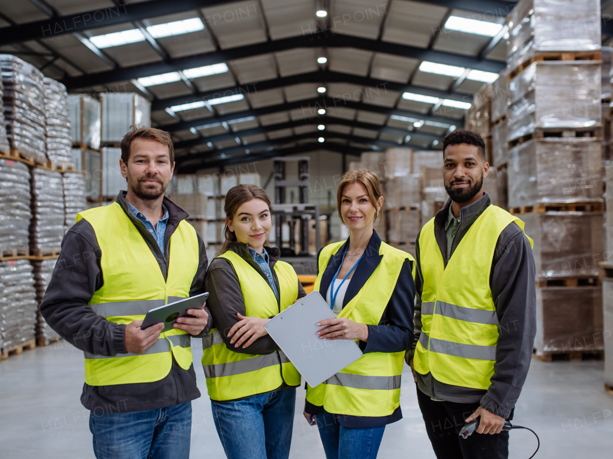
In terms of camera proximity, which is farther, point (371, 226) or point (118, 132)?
point (118, 132)

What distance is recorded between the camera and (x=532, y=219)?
5.85m

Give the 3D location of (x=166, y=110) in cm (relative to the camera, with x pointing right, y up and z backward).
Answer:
(-479, 407, -1557)

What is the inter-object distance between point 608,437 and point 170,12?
964 centimetres

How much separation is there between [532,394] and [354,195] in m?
3.87

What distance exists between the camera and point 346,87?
670 inches

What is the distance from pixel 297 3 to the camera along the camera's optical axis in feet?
35.2

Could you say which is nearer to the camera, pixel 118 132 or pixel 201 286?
pixel 201 286

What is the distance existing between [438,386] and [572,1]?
19.0 feet

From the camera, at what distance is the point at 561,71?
18.7ft

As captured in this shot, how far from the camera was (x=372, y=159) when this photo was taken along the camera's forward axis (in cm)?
1325

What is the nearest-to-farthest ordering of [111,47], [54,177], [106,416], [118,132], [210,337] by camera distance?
[106,416]
[210,337]
[54,177]
[118,132]
[111,47]

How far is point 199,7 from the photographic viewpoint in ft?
30.0

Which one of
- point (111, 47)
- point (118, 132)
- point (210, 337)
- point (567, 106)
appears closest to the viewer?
point (210, 337)

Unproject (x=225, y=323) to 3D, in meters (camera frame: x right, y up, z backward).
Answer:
(-0.32, -0.37, -1.79)

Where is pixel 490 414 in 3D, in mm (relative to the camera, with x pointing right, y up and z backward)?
(689, -692, -1730)

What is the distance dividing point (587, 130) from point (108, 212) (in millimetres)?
5978

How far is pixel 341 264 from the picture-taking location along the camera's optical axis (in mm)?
2073

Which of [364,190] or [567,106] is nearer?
[364,190]

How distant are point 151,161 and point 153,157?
2cm

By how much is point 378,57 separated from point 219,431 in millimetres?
13308

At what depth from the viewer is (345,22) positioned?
1185 cm

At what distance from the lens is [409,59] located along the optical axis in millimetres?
13102
